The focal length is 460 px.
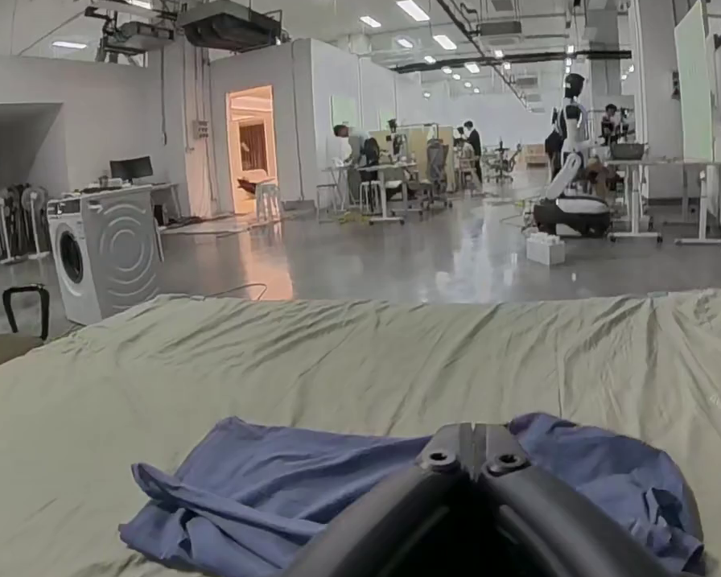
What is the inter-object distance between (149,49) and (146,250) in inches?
242.41

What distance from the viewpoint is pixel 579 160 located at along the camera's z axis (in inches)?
144.10

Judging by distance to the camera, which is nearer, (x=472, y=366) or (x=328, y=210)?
(x=472, y=366)

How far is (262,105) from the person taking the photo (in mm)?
7651

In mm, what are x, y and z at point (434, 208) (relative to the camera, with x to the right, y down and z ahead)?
(1064, -1164, 6551)

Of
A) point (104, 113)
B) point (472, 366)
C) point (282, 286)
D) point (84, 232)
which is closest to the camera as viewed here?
point (472, 366)

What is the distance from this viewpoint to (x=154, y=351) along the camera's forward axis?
1086 millimetres

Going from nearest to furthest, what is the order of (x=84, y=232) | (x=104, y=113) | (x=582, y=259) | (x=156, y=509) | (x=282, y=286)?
(x=156, y=509) < (x=84, y=232) < (x=582, y=259) < (x=282, y=286) < (x=104, y=113)

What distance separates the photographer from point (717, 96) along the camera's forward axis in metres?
2.95

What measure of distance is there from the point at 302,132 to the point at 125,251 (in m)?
5.22

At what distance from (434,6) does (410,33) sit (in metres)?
0.67

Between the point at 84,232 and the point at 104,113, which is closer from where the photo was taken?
the point at 84,232

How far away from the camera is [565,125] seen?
3.69 meters

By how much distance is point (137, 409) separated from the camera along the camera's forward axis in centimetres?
80.7

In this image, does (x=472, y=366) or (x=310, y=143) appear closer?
(x=472, y=366)

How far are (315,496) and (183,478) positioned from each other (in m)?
0.20

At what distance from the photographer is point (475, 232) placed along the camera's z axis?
4.76 metres

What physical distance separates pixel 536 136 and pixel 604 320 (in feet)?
22.53

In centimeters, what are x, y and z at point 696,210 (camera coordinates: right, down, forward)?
(388.8, -85.2, 426.4)

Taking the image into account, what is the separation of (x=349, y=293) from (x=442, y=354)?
2308 millimetres

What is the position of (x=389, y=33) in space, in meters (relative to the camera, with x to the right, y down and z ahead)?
(0.348, -4.525, 7.330)

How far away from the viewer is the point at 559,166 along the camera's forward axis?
164.53 inches

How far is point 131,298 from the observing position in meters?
2.87
